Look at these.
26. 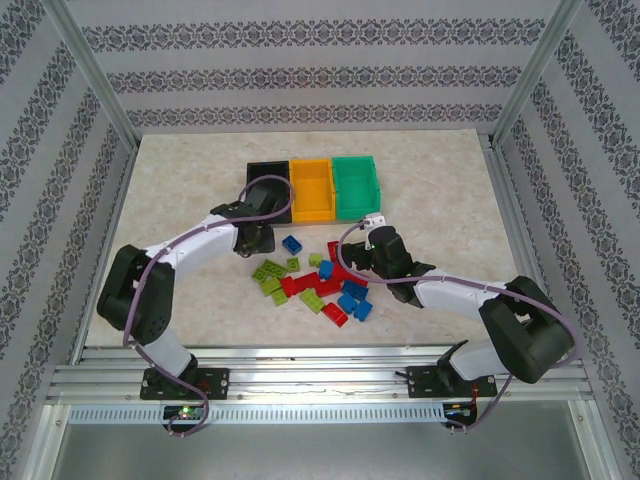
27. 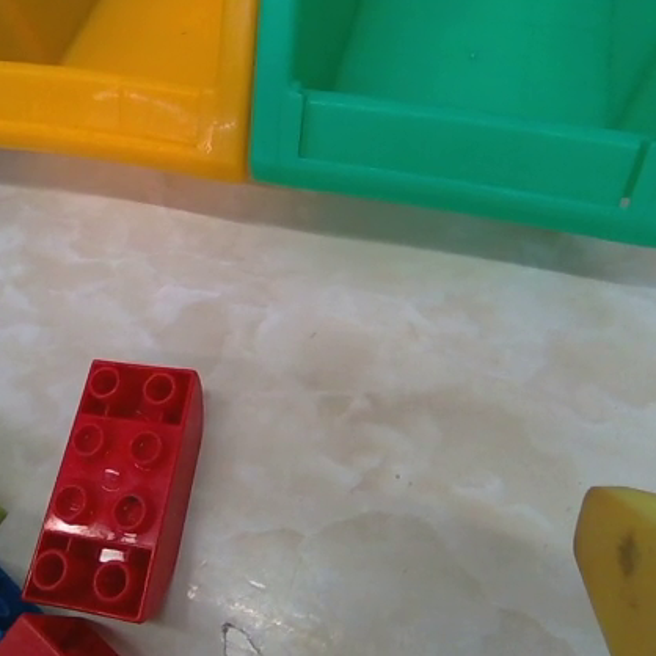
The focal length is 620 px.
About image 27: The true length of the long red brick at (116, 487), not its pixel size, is 62 mm.
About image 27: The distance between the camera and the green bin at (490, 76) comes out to 232 mm.
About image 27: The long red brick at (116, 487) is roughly 35 mm across.
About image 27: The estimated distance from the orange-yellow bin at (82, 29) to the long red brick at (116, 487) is 208 mm.
